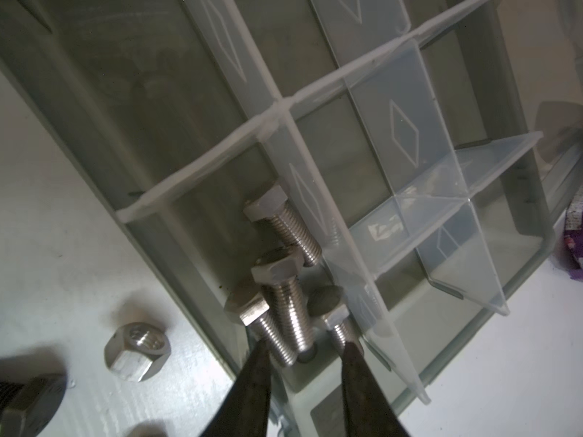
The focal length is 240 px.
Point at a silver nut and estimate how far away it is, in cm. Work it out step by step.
Location: (138, 349)
Edge pixels: (113, 336), (161, 368)
Span in pixels = sqrt((161 - 113)^2 + (368 - 336)^2) = 58 px
True span: about 2.5 cm
Depth = focal length * true span / span in pixels = 240 * 2.5 / 58 = 10.3 cm
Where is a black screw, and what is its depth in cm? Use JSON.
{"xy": [19, 407], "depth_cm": 9.8}
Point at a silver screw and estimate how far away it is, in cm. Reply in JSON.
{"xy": [272, 208], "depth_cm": 11.8}
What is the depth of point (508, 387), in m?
0.237
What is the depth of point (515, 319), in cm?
23.2
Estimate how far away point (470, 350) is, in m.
0.215
